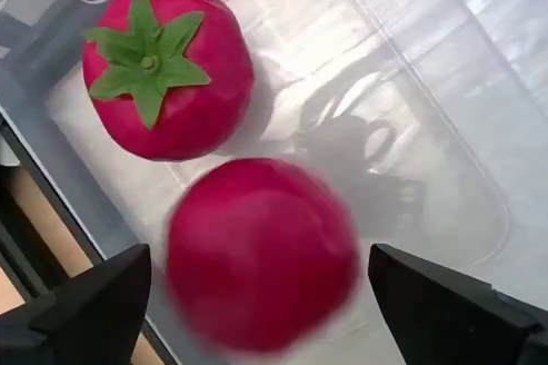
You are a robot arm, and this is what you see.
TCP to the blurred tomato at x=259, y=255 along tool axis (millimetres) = 11
